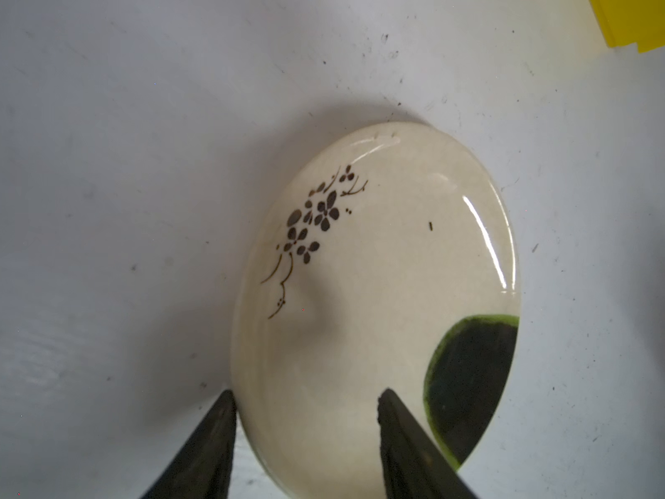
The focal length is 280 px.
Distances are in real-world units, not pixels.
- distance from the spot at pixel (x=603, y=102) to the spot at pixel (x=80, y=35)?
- approx. 32.9 centimetres
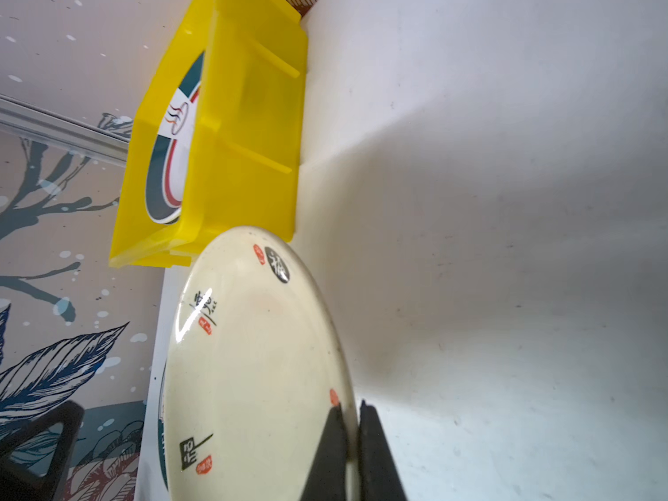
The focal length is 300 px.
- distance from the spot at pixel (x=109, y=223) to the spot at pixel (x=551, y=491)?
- approx. 75.1 centimetres
